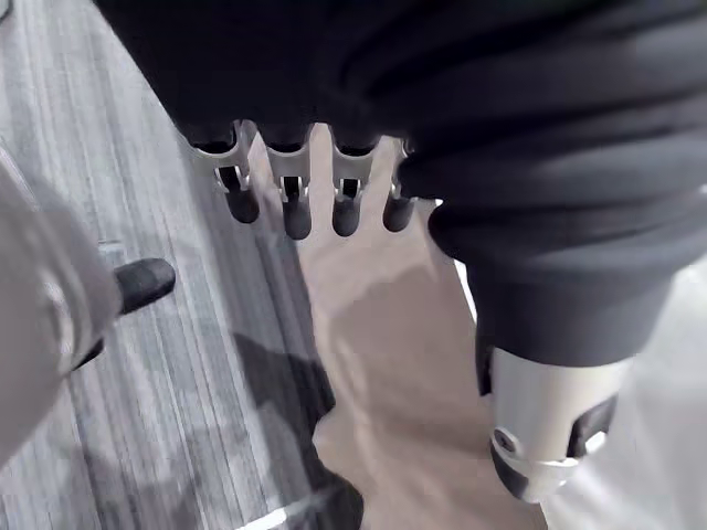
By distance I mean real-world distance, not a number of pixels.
Please estimate how far the spot at pixel column 221, row 506 lies from the spot at pixel column 106, row 175. Round it. Tell me briefly.
Close to 56 centimeters.
Tell me how far into the scene the spot at pixel column 471, row 253 sits, measured from the camera. Round it. Answer in a sentence.
It's roughly 6 centimeters from the lens.
Which has the larger distance to the camera, the spot at pixel column 40, row 127 or the spot at pixel column 496, row 290? Answer in a sentence.
That would be the spot at pixel column 40, row 127.
Checking: how far is the spot at pixel column 106, row 175 from my camera right now? Round it. Tell me briefly.
55 centimeters, roughly.
The spot at pixel column 139, row 167 is how far from the camera? Round it. Tell me briefly.
Estimated at 58 centimeters.
how far the spot at pixel column 471, row 253 from the spot at pixel column 40, row 127
Round it. Tell me briefly.
Around 75 centimeters.
